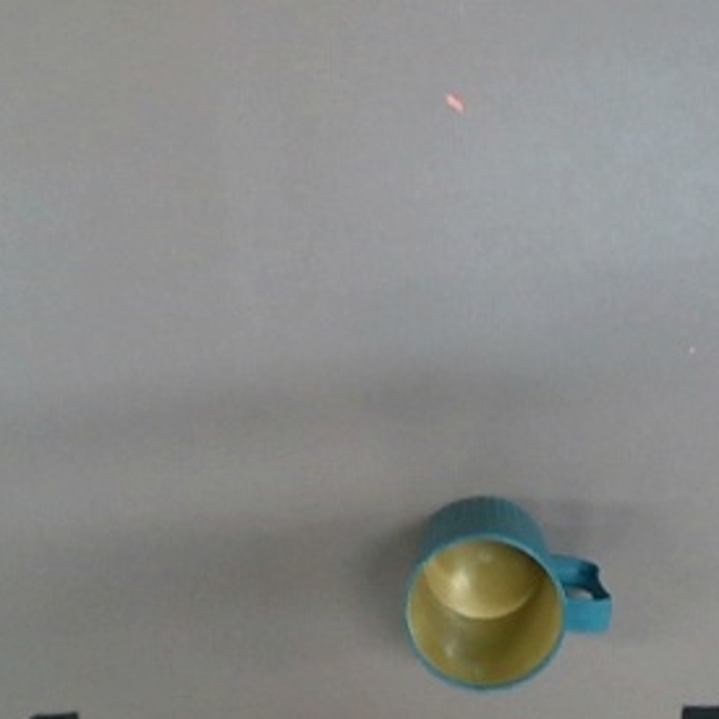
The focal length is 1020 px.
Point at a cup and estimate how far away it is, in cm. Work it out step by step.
Position in the image: (492, 602)
Edge pixels: (442, 511), (543, 667)
Size in pixels = sqrt((543 - 442)^2 + (667 - 511)^2) = 186 px
Real size: about 10.5 cm
Distance = focal length * real size / size in pixels = 1020 * 10.5 / 186 = 57.6 cm
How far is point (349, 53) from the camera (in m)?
0.571
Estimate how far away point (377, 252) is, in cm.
58.1
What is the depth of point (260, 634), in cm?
60.8
